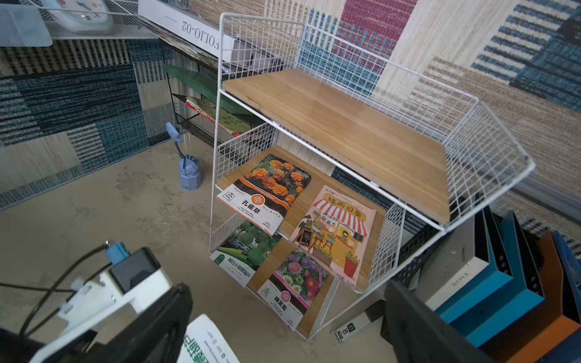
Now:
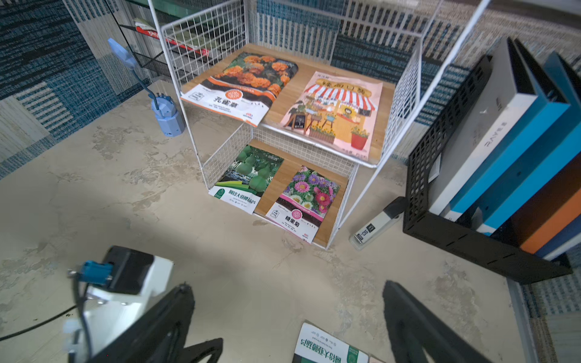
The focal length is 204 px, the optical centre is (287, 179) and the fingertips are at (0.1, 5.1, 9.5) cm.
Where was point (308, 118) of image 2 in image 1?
[313, 236]
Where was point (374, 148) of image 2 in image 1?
[361, 276]
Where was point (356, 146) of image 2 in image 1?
[347, 272]
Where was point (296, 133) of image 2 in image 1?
[302, 249]
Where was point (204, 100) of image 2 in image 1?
[234, 201]
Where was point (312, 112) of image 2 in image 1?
[317, 230]
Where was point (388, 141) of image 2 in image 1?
[374, 275]
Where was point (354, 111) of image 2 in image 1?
[350, 234]
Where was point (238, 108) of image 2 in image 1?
[260, 214]
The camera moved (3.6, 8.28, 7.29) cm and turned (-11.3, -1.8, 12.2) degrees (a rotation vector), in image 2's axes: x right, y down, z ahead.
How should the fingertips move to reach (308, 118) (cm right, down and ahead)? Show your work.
Same point in image 1: (313, 236)
Lens distortion: small, but non-square pixels can throw off triangulation
Depth by eye ≈ 26.9 cm
Right of the camera ≈ 2.8 cm
Down from the camera ≈ -7.5 cm
Offset = (right, down, depth) - fingertips = (2.8, -7.5, 26.9) - (0.1, 5.1, 9.5) = (2.7, -12.6, 17.4) cm
Between the fingers? no
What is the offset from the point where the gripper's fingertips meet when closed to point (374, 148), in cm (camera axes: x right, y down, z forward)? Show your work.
Same point in image 1: (361, 276)
Lens distortion: small, but non-square pixels can throw off triangulation
Depth by eye ≈ 25.0 cm
Right of the camera ≈ 10.7 cm
Down from the camera ≈ -3.6 cm
Offset = (right, down, depth) - fingertips = (10.7, -3.6, 25.0) - (0.1, 5.1, 9.5) = (10.6, -8.7, 15.5) cm
Between the fingers? no
